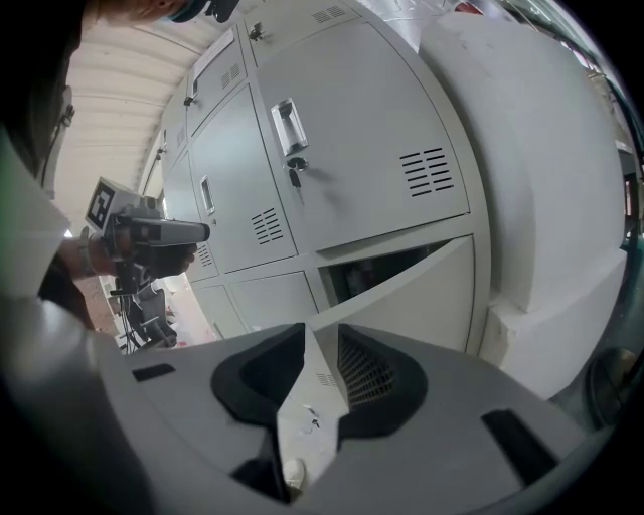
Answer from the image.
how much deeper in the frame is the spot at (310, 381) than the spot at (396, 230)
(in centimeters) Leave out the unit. 19.3
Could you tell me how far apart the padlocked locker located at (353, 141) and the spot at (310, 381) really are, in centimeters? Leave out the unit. 62.0
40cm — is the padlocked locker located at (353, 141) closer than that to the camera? yes
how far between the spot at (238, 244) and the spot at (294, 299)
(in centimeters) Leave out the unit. 18.5
